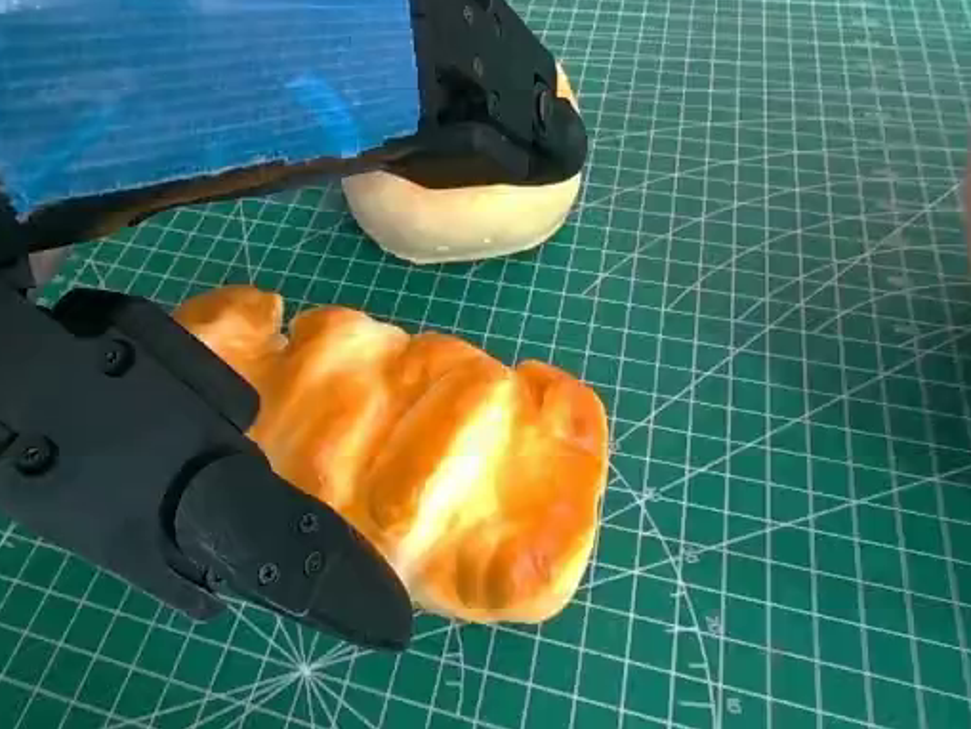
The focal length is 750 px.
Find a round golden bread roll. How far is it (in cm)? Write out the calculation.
Location: (418, 224)
Opposite edges: (353, 217), (565, 219)
Size in pixels = sqrt((565 - 353)^2 + (219 - 217)^2) = 212 px
Physical size: about 6.3 cm
Distance from the camera = focal length * physical size / size in pixels = 750 * 6.3 / 212 = 22.3 cm
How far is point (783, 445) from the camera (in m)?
0.187
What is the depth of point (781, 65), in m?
0.285
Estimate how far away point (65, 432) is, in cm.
7.5
